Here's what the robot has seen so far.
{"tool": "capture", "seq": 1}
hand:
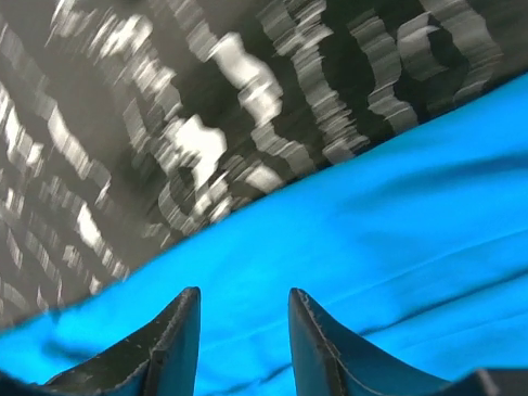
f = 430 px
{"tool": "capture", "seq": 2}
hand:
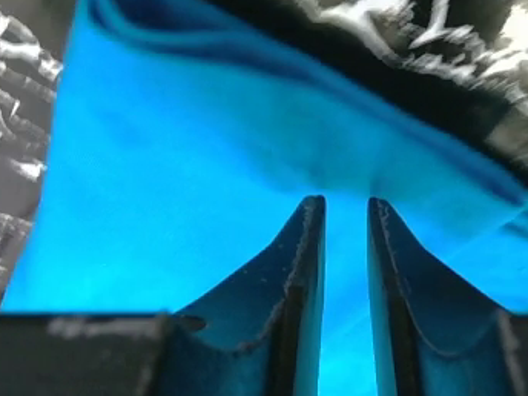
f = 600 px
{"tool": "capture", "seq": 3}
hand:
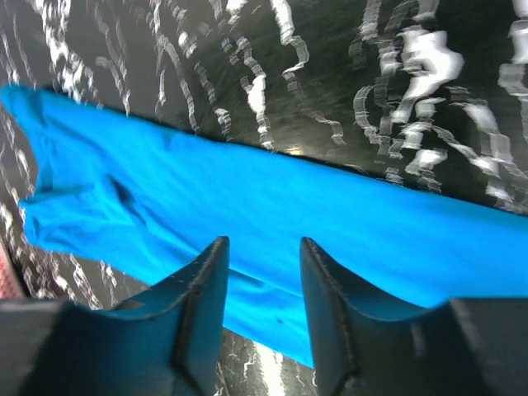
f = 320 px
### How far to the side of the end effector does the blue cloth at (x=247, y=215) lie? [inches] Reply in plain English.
0.6 inches to the left, approximately.

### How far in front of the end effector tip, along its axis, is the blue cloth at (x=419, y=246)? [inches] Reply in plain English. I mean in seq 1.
2.5 inches ahead.

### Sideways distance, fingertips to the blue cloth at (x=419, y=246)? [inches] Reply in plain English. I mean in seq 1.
It comes to 3.7 inches to the right.

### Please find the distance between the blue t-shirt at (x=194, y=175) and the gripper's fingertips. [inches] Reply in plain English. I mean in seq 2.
Estimated at 1.8 inches.

